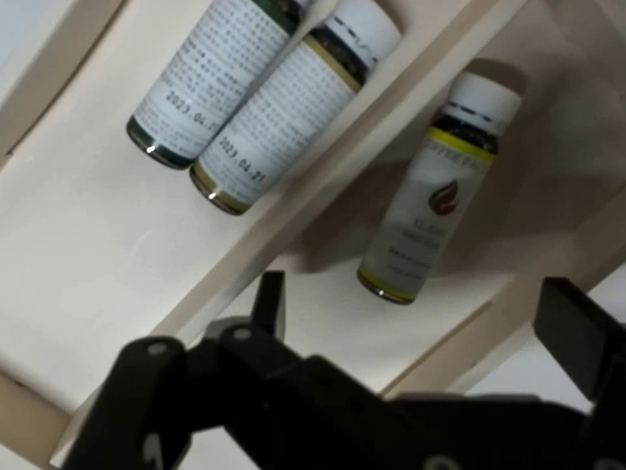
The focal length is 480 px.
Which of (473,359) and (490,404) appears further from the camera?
(473,359)

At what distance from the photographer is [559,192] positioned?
172 millimetres

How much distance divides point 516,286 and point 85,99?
16.8 cm

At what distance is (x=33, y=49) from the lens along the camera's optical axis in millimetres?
136

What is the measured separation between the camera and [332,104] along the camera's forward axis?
146 millimetres

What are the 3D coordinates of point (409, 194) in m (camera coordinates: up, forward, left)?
(0.013, 0.159, -0.032)

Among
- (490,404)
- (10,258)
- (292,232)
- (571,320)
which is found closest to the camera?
(490,404)

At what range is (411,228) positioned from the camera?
160mm

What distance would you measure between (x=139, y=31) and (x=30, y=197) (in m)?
0.071

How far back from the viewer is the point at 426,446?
0.238 ft

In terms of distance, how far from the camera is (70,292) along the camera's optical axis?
187mm

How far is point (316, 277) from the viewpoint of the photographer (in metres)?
0.184

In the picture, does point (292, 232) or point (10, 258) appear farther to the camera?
point (10, 258)

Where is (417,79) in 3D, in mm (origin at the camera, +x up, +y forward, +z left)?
(49, 149, -33)

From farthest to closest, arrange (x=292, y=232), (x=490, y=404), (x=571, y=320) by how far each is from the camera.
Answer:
(x=292, y=232), (x=571, y=320), (x=490, y=404)

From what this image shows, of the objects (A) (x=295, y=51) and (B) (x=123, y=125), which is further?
(B) (x=123, y=125)

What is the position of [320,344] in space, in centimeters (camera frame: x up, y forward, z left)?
(-4.5, 19.4, -0.3)

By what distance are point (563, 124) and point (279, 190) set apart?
10.2 cm

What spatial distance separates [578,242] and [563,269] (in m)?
0.012

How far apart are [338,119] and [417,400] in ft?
0.327

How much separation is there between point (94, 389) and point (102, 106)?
0.116 m

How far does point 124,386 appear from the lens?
0.315 feet

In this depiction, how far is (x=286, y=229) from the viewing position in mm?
161
